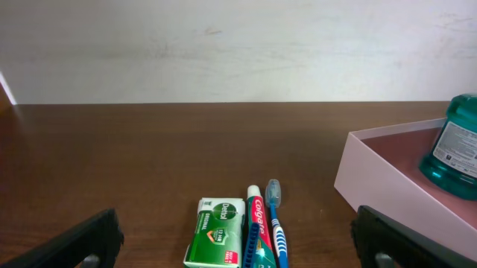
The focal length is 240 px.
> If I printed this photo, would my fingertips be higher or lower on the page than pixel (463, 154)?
lower
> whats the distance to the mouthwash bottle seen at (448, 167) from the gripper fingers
~374 millimetres
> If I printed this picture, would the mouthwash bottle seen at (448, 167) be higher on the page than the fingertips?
yes
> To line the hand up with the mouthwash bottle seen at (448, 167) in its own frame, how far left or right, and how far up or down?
289 millimetres right, 114 millimetres down
